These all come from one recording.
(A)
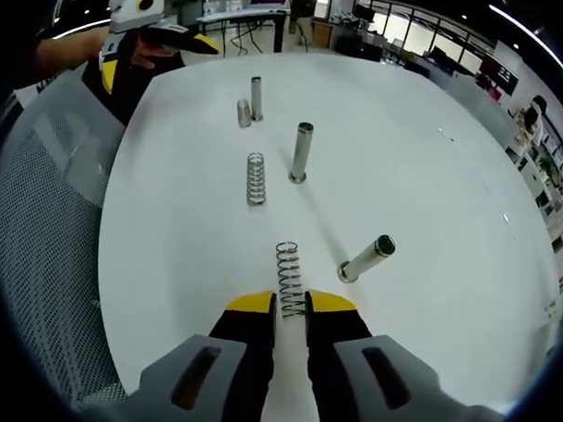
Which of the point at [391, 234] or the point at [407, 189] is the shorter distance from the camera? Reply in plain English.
From the camera's viewpoint, the closer of the point at [391, 234] and the point at [407, 189] is the point at [391, 234].

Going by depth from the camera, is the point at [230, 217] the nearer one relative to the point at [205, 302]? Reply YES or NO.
NO

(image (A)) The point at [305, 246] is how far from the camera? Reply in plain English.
The camera is separated from the point at [305, 246] by 145 mm.

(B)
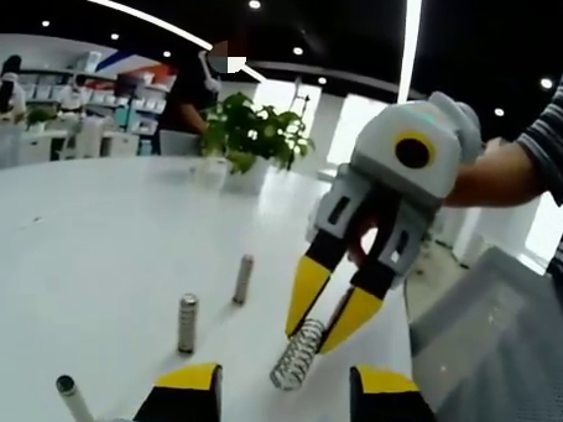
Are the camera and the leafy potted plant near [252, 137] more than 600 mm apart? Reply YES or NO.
YES

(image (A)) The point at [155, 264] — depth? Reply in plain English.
From where the picture was taken, the point at [155, 264] is about 127 mm away.

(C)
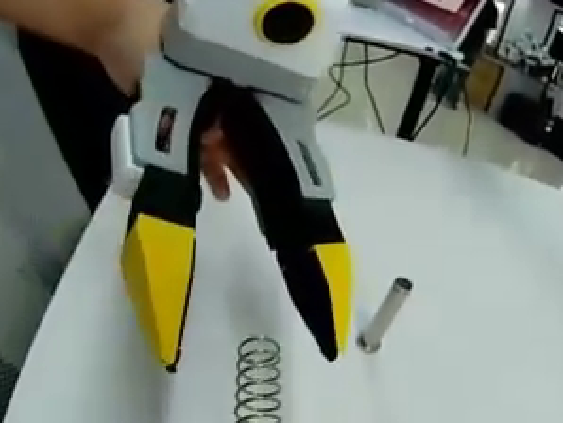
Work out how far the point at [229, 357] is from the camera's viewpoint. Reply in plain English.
The distance between the lens and the point at [229, 357] is 219 mm.

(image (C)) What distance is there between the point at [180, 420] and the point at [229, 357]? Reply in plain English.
The vector from the point at [180, 420] to the point at [229, 357] has a length of 50 mm.

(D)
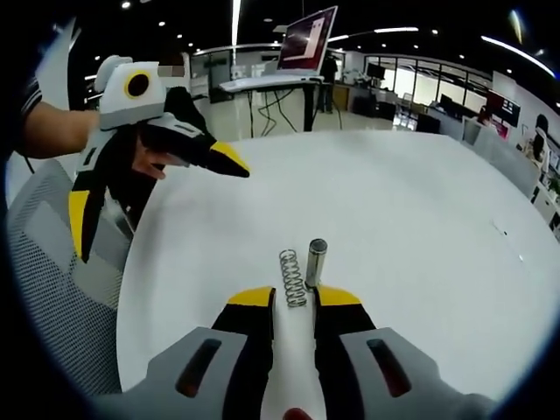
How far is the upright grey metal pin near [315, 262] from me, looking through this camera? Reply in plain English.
The depth of the upright grey metal pin near [315, 262] is 116 mm.

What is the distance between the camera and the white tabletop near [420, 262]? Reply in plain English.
From the lens, the white tabletop near [420, 262] is about 155 mm away.

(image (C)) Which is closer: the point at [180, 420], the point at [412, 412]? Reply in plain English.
Looking at the point at [180, 420] and the point at [412, 412], what sits nearer the lens is the point at [180, 420].

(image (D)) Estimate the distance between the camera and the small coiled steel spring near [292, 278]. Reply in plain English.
From the lens, the small coiled steel spring near [292, 278] is about 150 mm away.

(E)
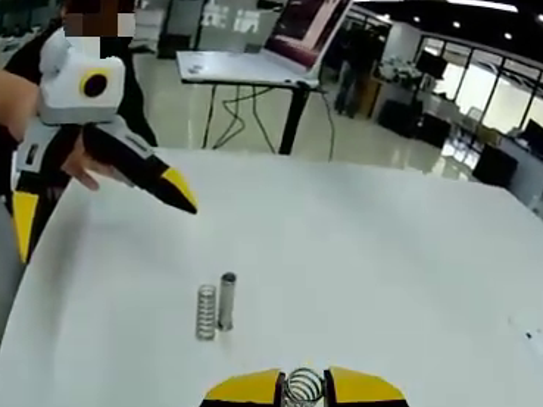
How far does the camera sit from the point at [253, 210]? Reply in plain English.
The distance from the camera to the point at [253, 210] is 422 mm.

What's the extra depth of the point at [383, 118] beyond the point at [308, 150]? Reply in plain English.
The additional distance from the camera to the point at [383, 118], beyond the point at [308, 150], is 1608 mm.

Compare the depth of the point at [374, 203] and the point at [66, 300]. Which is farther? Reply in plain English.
Of the point at [374, 203] and the point at [66, 300], the one sitting further away is the point at [374, 203].

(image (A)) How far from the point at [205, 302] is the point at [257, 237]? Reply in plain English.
The Euclidean distance from the point at [257, 237] to the point at [205, 302] measures 62 mm.

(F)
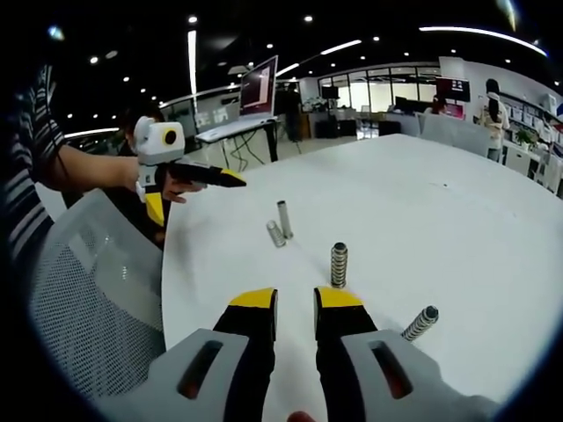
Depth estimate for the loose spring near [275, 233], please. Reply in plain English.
From where the picture was taken, the loose spring near [275, 233] is about 279 mm away.

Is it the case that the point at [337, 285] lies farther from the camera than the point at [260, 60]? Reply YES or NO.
NO

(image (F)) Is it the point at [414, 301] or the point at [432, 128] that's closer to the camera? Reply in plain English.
Of the point at [414, 301] and the point at [432, 128], the shallower in depth is the point at [414, 301].

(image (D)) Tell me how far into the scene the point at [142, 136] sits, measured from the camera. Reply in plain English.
Seen from the camera, the point at [142, 136] lies at a depth of 143 mm.

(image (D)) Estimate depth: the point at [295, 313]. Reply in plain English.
From where the picture was taken, the point at [295, 313] is about 129 mm away.

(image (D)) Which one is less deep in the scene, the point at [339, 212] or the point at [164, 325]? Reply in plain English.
Between the point at [339, 212] and the point at [164, 325], the one more in the foreground is the point at [164, 325].

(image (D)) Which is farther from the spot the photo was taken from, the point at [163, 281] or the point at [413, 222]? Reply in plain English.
Comparing how far the point at [163, 281] and the point at [413, 222] are from the camera, the farther is the point at [413, 222].

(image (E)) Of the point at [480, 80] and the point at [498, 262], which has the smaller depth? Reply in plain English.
Out of the point at [480, 80] and the point at [498, 262], closest to the camera is the point at [498, 262].

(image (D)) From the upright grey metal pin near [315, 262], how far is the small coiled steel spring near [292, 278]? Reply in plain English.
The actual distance between the upright grey metal pin near [315, 262] and the small coiled steel spring near [292, 278] is close to 45 mm.

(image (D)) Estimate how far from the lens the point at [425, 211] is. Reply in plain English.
The distance from the camera to the point at [425, 211] is 218 mm.

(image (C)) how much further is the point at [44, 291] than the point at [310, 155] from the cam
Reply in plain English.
How much farther the point at [44, 291] is than the point at [310, 155] from the camera: 48 mm.

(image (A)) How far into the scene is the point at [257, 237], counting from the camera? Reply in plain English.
The point at [257, 237] appears at a camera distance of 146 mm.

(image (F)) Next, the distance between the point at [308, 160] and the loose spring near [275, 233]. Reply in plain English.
Measured point to point, the point at [308, 160] and the loose spring near [275, 233] are 398 mm apart.

